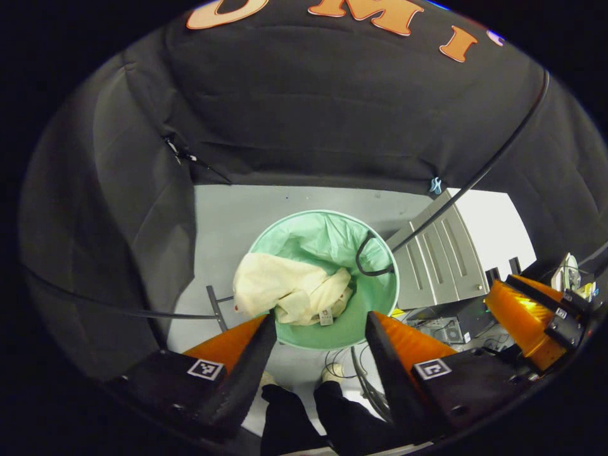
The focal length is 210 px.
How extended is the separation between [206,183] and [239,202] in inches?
11.41

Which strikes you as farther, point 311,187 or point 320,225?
point 311,187

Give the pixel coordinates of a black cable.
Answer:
(485, 168)

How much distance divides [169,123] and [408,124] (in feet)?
3.846

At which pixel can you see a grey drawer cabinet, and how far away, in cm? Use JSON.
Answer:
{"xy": [441, 259], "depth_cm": 64.1}

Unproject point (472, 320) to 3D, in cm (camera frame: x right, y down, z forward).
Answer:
(71.0, 45.5, 55.0)

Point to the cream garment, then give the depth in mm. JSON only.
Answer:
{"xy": [289, 288], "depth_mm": 608}

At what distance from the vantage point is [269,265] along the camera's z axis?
568mm

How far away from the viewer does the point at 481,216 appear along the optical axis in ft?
1.738

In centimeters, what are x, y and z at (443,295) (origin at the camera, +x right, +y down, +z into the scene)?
(54.3, 30.2, 61.5)

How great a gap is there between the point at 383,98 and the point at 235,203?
1.041 meters

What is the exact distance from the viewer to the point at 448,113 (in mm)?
674

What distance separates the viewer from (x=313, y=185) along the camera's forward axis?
129.6 cm

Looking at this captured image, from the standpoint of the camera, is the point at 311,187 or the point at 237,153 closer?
the point at 237,153

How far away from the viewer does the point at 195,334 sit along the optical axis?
790 millimetres

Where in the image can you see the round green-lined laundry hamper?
(387, 311)

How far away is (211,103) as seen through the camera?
0.655 m

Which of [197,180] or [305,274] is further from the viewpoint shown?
[197,180]

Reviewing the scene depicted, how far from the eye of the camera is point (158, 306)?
2.296 feet

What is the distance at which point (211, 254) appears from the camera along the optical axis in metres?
1.020

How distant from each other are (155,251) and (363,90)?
3.985 ft
